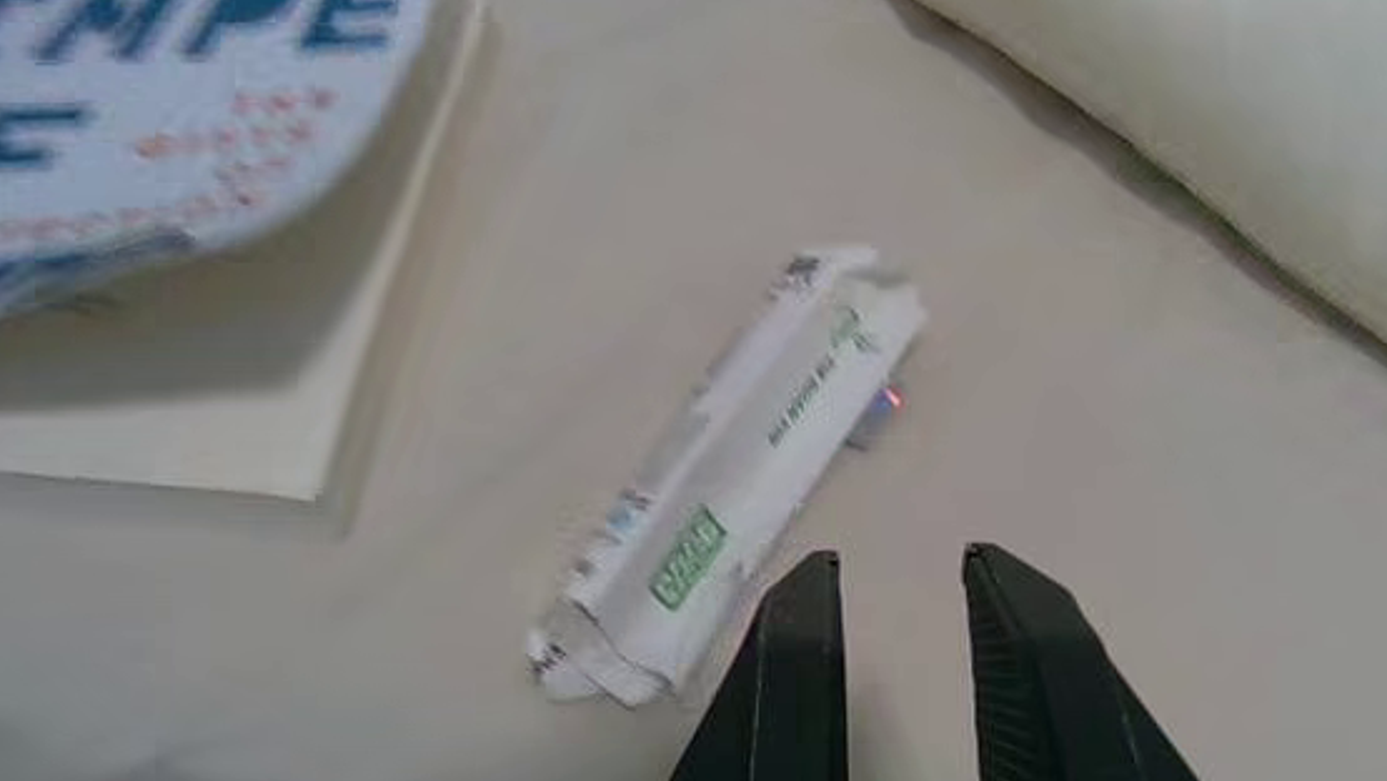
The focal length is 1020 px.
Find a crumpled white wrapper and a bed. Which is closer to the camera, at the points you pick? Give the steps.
Crumpled white wrapper: pixel (727, 481), depth ≈ 22.2 cm
Bed: pixel (1172, 514), depth ≈ 25.3 cm
Compare the depths: 22.2 < 25.3
Closer to the camera: crumpled white wrapper
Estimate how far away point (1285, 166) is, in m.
0.282
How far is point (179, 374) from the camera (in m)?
0.208
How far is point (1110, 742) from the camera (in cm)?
7.6
